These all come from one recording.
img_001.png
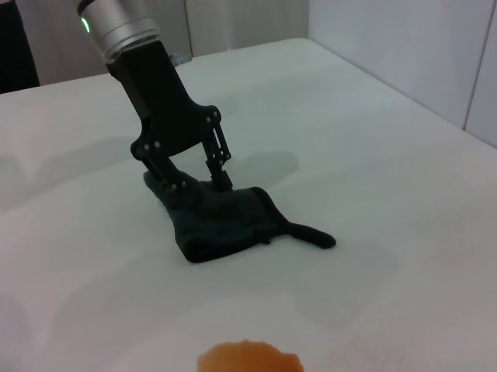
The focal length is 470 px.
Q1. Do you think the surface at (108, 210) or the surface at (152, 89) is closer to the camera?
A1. The surface at (152, 89)

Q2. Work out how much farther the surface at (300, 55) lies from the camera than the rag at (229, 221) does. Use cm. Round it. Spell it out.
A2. Thirty-five centimetres

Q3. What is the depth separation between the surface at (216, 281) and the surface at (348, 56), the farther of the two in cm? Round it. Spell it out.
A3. Thirty-five centimetres

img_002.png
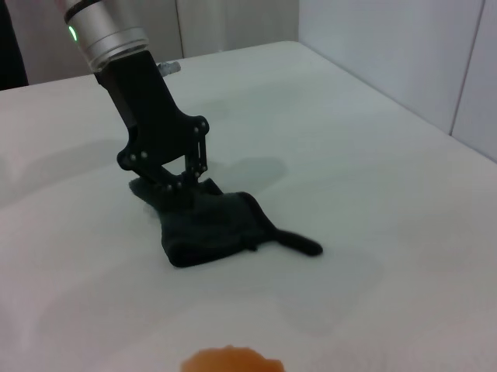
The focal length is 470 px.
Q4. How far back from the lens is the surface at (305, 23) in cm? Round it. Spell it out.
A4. Seventy-nine centimetres

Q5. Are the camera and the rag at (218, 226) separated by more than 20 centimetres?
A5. Yes

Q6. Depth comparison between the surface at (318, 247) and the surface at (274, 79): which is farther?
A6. The surface at (274, 79)

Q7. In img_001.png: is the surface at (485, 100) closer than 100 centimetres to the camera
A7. Yes

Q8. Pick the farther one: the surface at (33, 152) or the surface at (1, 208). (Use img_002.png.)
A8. The surface at (33, 152)

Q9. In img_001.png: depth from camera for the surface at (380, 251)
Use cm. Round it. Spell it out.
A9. Forty-one centimetres

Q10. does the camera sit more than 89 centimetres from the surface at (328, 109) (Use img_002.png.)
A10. No

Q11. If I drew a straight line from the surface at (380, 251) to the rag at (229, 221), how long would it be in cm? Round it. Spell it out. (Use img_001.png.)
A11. Thirteen centimetres

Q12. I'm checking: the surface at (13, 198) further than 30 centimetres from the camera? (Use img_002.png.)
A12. Yes

